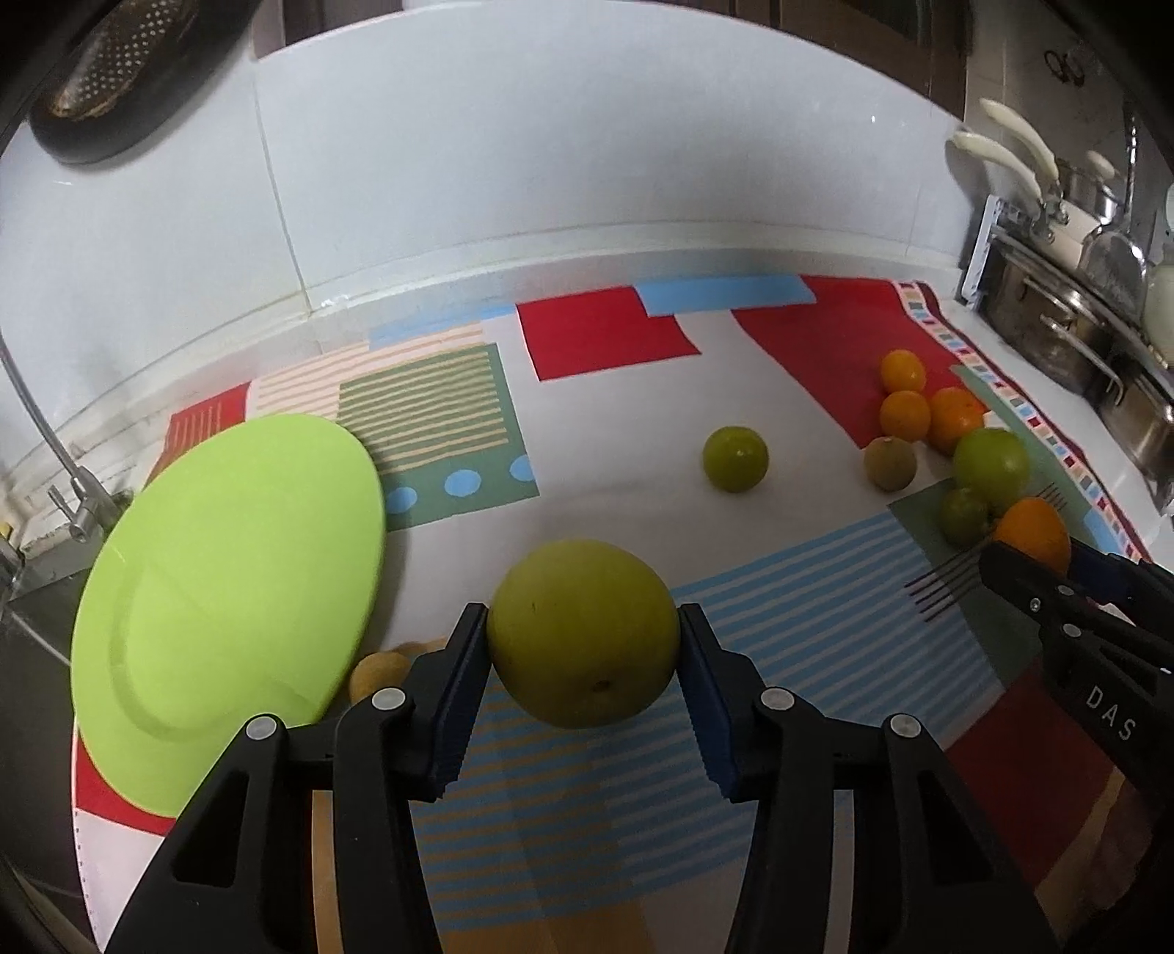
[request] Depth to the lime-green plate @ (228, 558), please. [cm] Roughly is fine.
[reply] 17 centimetres
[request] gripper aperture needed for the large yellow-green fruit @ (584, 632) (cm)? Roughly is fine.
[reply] 5 centimetres
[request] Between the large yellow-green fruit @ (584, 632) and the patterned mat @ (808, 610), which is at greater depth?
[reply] the patterned mat
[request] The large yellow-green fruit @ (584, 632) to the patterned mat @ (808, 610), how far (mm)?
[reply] 106 millimetres
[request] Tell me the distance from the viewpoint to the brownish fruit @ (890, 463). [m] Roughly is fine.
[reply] 0.18 metres
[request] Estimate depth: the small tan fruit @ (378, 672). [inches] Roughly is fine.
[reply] 5 inches
